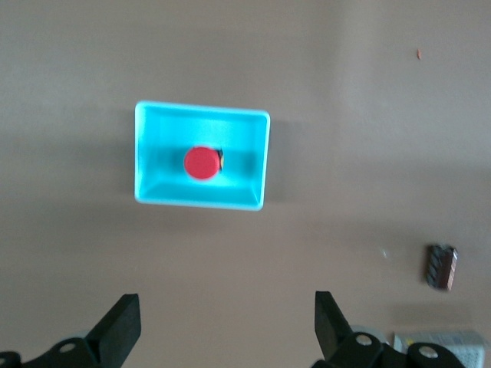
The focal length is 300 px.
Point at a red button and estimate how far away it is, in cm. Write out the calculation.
Pixel: (202, 160)
Endpoints: (184, 163), (220, 163)
Span in the image = 220 − 184 = 36 px
Physical span ≈ 3.8 cm
Distance = focal length × physical span / span in the image = 300 × 3.8 / 36 = 31.7 cm
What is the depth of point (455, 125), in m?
0.40
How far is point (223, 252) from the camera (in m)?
0.42
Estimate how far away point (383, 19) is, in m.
0.37
